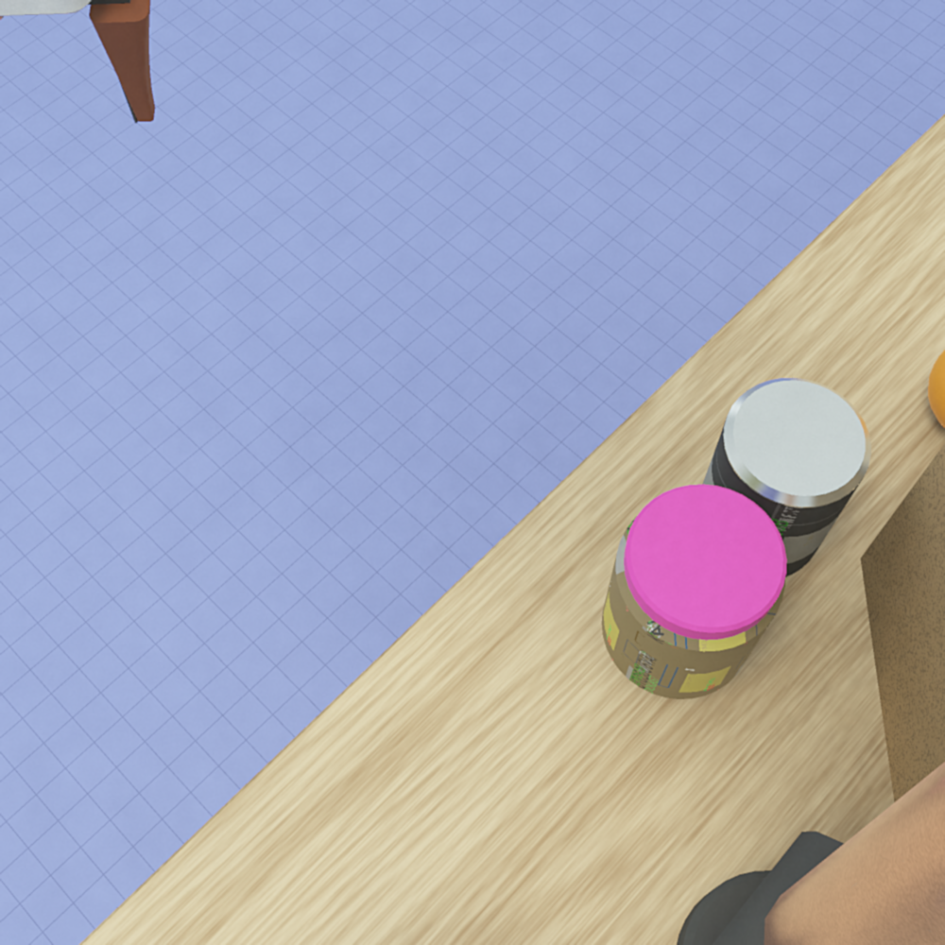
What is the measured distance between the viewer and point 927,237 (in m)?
0.786

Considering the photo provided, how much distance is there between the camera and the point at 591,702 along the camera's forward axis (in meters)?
0.652

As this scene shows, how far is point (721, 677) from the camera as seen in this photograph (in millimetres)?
620

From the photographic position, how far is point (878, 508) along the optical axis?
70.0 centimetres

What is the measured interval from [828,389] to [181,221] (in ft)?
4.252

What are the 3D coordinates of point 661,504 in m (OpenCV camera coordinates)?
(0.093, 0.016, 0.582)

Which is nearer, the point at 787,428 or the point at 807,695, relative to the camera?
the point at 787,428

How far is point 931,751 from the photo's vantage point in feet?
1.880

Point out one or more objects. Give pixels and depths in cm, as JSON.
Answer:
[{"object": "can", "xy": [793, 458], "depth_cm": 59.3}]

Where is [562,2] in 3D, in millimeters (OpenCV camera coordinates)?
(144, -750, 1893)

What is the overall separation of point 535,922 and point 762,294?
0.413m

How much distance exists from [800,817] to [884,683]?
0.086 meters

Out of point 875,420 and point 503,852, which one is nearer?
point 503,852

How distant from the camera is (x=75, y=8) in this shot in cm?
40.3

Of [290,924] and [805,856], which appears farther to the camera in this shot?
[290,924]

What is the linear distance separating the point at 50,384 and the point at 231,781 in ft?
1.983

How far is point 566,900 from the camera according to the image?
0.607 m

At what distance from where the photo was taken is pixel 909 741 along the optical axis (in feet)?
1.979
